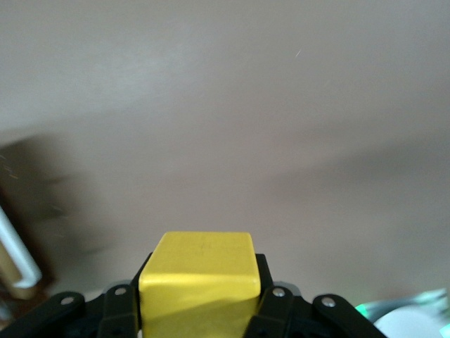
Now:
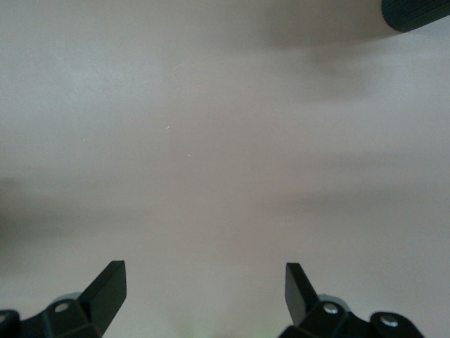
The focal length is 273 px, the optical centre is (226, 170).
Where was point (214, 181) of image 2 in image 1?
[365, 102]
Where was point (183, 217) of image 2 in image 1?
[332, 157]
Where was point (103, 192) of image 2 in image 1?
[234, 150]
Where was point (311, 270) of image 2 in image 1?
out of view
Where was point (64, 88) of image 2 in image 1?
[169, 37]
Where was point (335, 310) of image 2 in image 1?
on the gripper
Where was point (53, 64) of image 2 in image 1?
[152, 12]
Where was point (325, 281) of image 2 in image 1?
out of view
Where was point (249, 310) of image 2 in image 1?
[426, 251]
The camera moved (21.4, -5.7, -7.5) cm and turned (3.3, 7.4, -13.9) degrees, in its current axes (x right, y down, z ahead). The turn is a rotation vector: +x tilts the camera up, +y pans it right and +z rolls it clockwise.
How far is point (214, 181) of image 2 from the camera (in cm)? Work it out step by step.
In image 1: (365, 102)
Lens distortion: small
Without the rotation = (365, 102) rotated by (-3.3, -7.4, 13.9) degrees = (332, 151)
Parallax in x = 332 - 214 = 118 px
Pixels from centre = 332 - 226 = 106 px
Depth = (focal length × move right - pixels from centre × move ahead) / parallax = (273 × 21.4 - 106 × (-7.5)) / 118 = (5842.2 - (-795)) / 118 = 6637.2 / 118 = 56.2 cm
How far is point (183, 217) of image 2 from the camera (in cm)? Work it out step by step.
In image 1: (332, 157)
Lens distortion: small
Without the rotation = (332, 157) rotated by (-3.3, -7.4, 13.9) degrees = (292, 193)
Parallax in x = 292 - 183 = 109 px
Pixels from centre = 292 - 226 = 66 px
Depth = (focal length × move right - pixels from centre × move ahead) / parallax = (273 × 21.4 - 66 × (-7.5)) / 109 = (5842.2 - (-495)) / 109 = 6337.2 / 109 = 58.1 cm
